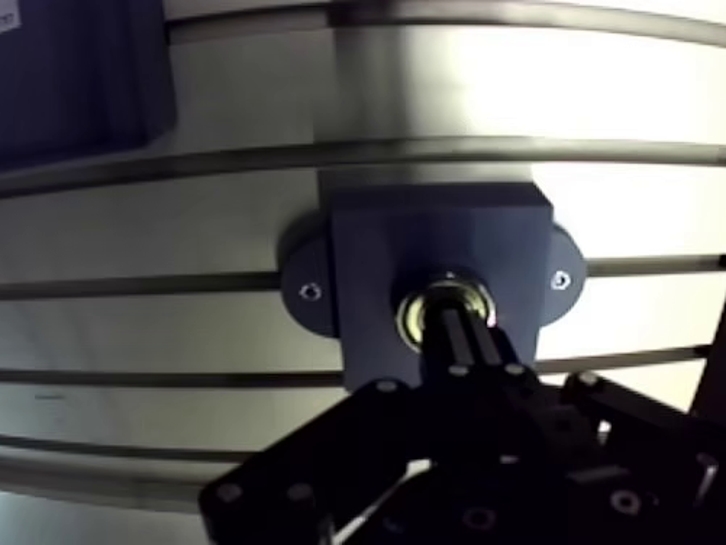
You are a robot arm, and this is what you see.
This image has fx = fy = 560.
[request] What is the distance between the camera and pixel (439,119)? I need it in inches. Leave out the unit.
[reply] 7.4
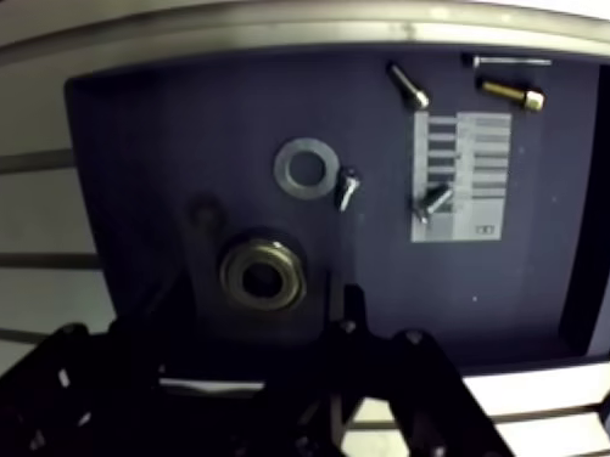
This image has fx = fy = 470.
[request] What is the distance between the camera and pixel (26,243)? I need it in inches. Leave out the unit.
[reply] 7.9
